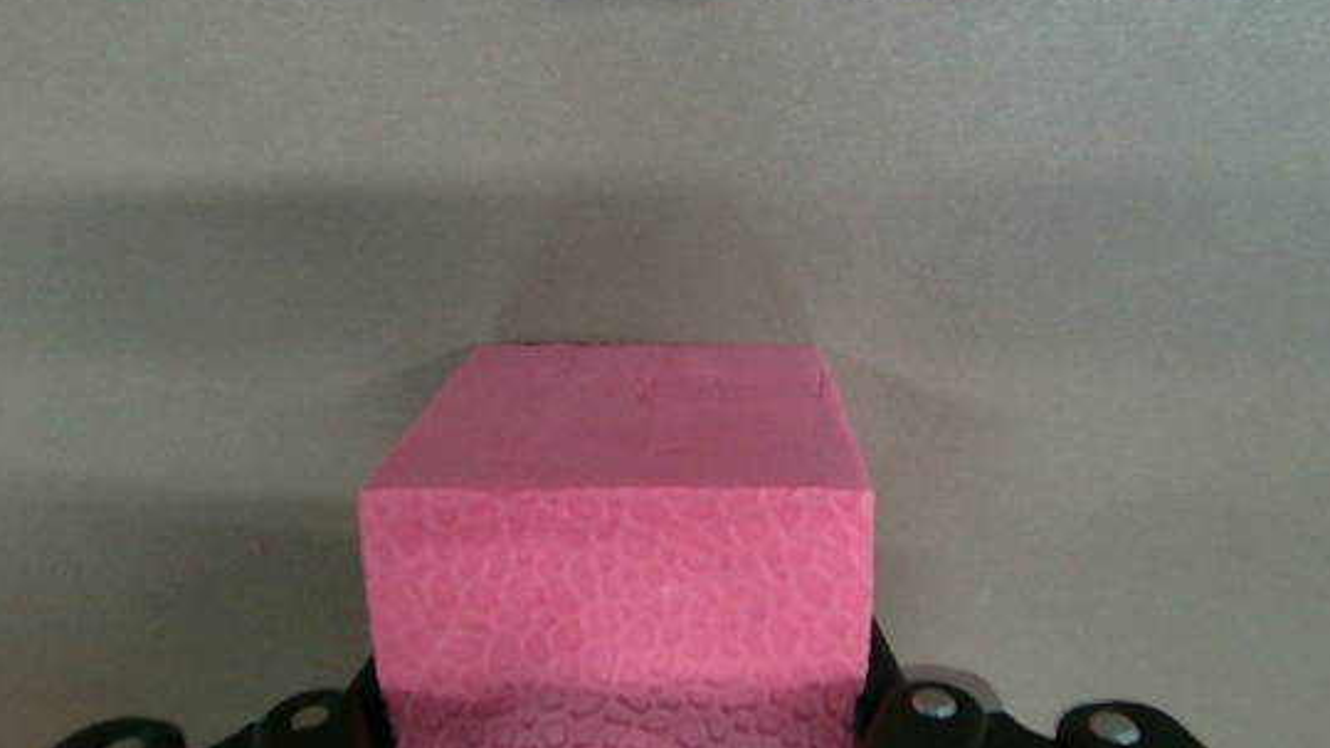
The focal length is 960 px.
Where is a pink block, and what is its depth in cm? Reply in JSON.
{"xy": [618, 536], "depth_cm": 10.7}
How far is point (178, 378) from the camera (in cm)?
17.2
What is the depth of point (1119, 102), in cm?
15.8
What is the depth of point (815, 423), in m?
0.129
